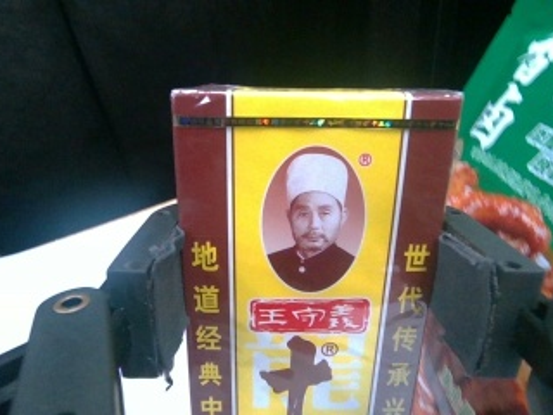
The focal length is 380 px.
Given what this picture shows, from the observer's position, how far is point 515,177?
137 mm

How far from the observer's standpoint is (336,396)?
0.09 metres

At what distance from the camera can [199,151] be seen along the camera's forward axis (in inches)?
3.02

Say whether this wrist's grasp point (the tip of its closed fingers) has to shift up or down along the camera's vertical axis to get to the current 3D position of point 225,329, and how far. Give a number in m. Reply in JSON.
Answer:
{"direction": "down", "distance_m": 0.022}

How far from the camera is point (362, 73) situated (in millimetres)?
1290

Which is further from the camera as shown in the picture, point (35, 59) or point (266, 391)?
point (35, 59)

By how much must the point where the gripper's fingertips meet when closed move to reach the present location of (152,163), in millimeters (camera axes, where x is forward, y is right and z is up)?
(1036, -387, 142)

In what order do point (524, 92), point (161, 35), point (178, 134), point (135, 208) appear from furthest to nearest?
point (135, 208) → point (161, 35) → point (524, 92) → point (178, 134)

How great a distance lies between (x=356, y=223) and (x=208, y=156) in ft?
0.12

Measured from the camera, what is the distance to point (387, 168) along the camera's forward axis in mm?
79

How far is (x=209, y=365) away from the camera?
9.1 cm

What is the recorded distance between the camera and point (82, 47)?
3.000 ft

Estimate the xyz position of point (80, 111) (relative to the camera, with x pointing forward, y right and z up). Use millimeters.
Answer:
(976, -517, 253)

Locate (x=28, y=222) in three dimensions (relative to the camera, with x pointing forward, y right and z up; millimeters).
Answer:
(1035, -695, -41)

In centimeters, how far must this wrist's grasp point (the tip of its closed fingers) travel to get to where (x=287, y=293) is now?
2.9

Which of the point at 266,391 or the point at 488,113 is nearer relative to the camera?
the point at 266,391

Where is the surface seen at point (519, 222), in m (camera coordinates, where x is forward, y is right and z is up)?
(0.125, 0.080, -0.005)

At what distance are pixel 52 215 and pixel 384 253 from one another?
1184 mm

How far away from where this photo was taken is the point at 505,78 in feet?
0.53

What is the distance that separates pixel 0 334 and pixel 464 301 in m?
0.29

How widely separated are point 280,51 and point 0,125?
0.79 meters

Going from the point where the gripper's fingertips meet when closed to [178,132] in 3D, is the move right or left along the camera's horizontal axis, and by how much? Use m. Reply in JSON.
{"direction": "left", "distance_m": 0.027}

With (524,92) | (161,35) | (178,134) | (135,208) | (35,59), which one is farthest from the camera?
(135,208)

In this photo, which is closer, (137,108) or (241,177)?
(241,177)

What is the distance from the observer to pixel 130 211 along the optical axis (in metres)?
1.19

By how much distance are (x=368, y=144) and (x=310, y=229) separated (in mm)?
22
